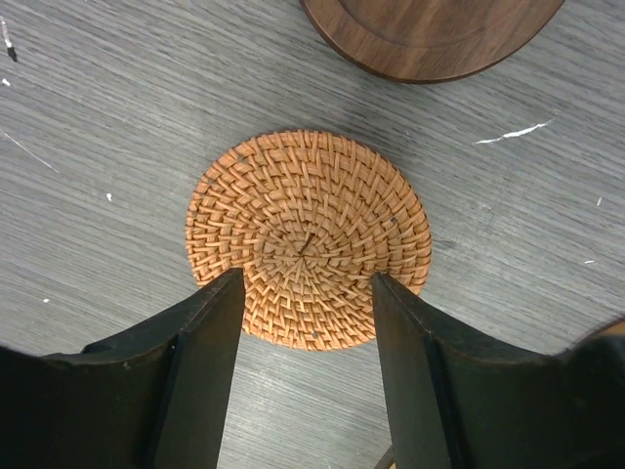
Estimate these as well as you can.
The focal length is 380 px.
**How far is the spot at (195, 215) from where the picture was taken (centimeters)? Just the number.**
15.2

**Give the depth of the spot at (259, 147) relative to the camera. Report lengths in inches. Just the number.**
5.4

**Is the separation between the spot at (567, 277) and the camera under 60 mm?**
no

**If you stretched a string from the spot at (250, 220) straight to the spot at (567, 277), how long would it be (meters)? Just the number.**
0.128

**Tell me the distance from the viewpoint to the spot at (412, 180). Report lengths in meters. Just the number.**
0.142

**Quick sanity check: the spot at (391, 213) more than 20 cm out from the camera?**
no

